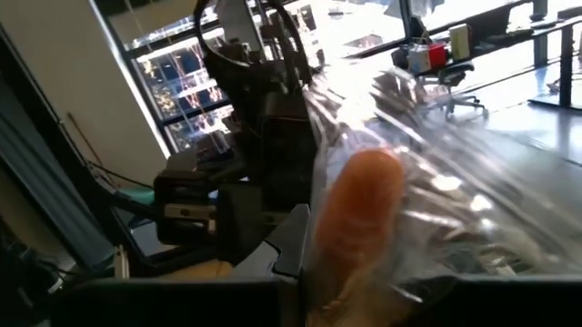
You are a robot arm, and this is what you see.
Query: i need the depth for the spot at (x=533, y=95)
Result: 2.93 metres
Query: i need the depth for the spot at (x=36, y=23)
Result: 2.84 metres
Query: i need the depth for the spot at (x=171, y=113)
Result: 3.47 metres
